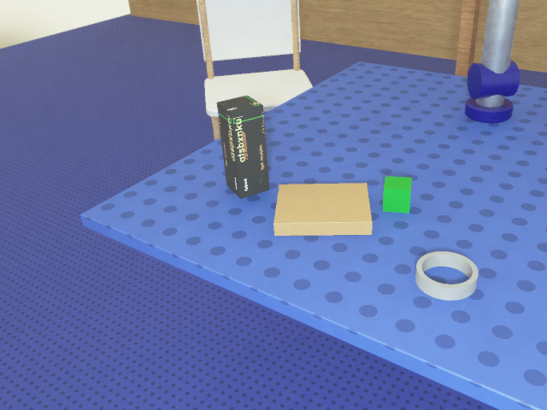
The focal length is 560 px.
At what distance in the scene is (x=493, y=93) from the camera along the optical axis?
1355 millimetres

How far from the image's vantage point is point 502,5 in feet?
4.12

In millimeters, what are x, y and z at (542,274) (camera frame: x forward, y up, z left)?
(867, -110, -423)

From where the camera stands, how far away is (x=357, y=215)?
999mm

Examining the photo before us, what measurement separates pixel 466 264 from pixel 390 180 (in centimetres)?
24.6

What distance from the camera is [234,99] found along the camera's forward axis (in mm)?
1096

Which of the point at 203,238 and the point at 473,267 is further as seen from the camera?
the point at 203,238

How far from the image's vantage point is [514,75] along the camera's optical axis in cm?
133.7

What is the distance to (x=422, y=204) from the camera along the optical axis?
107.0 cm

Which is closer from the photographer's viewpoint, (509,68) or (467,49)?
(509,68)

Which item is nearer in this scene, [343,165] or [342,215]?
[342,215]

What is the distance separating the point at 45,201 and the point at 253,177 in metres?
1.72

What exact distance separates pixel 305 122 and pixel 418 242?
591 mm

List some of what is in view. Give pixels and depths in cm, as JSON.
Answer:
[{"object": "block", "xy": [397, 194], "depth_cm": 103.2}, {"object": "box", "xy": [322, 209], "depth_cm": 102.4}]

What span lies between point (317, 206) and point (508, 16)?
67.1 cm

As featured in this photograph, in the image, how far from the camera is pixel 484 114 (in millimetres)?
1373

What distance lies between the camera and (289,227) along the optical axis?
3.272 ft

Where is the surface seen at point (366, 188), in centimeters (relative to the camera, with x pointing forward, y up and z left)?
(108.2, 3.2, -18.1)
